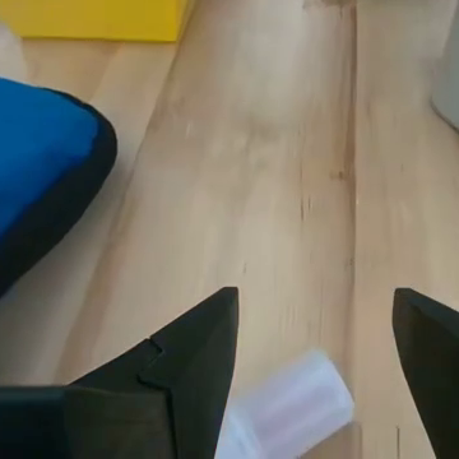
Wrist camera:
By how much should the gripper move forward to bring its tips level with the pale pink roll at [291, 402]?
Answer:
0.031 m
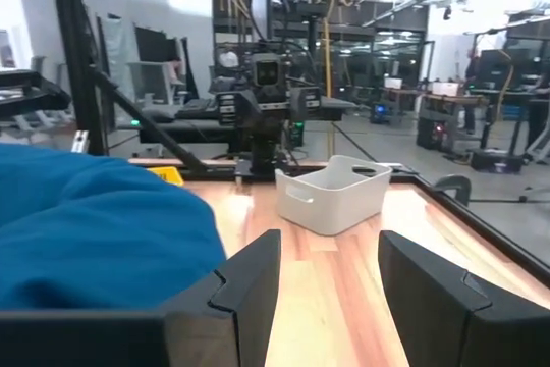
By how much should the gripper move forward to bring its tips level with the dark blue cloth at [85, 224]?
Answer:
0.023 m
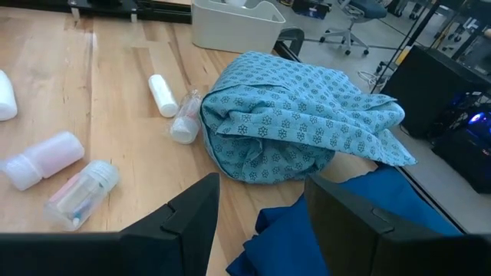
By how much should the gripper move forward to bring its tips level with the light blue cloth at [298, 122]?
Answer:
0.135 m
